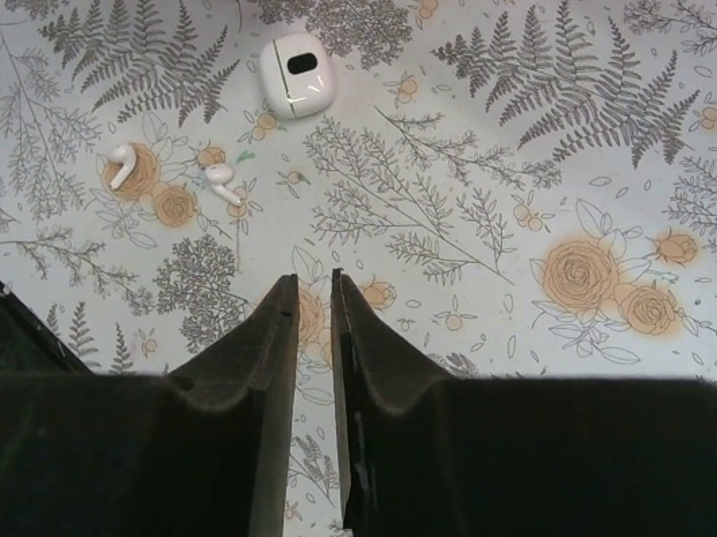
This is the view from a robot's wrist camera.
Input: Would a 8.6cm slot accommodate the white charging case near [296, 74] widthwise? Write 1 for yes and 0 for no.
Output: 1
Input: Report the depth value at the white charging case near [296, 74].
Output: It's about 32.6cm away.
